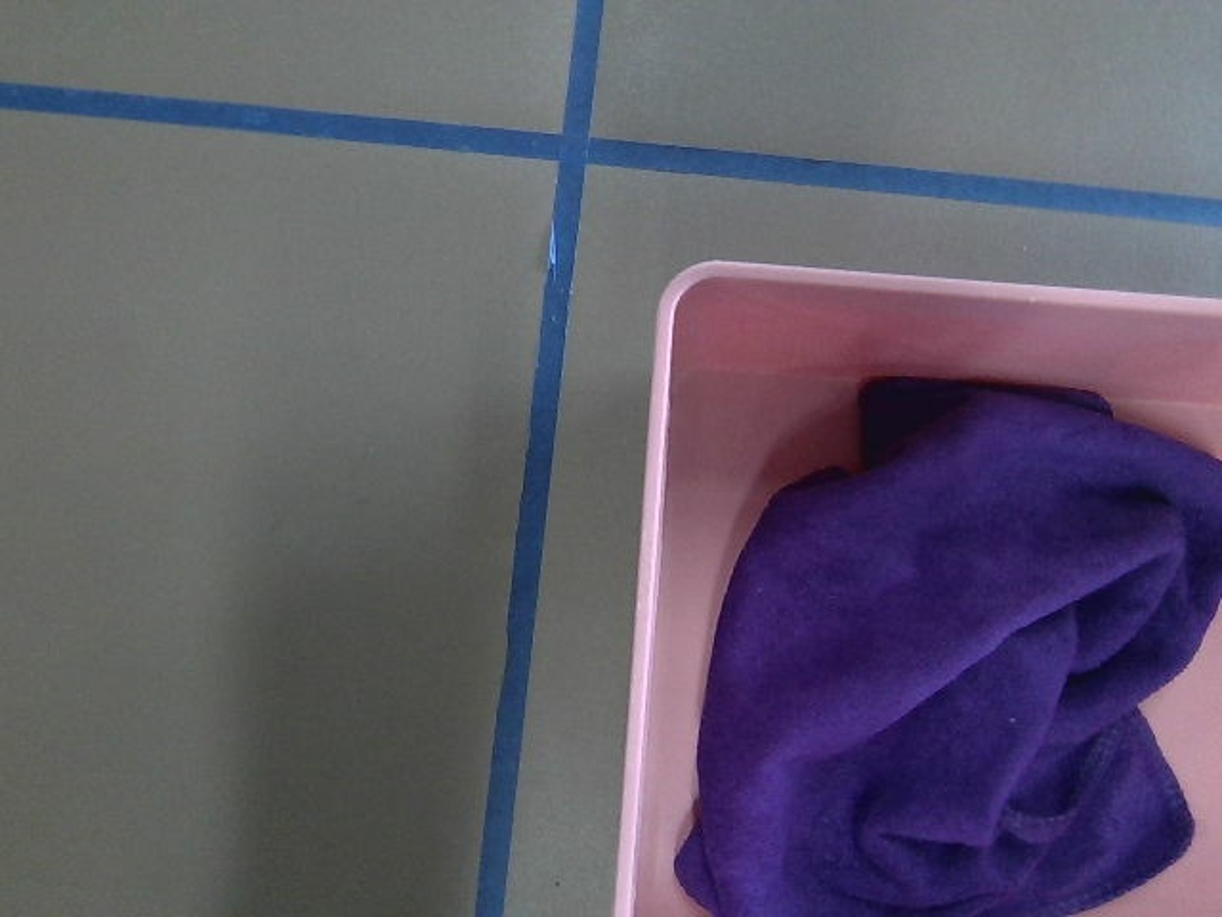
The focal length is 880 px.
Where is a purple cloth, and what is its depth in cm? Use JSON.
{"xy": [951, 621], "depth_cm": 28.5}
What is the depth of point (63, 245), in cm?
33.6
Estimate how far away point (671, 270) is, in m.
0.334
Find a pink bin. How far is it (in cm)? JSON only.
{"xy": [766, 348], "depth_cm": 29.8}
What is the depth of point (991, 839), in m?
0.295
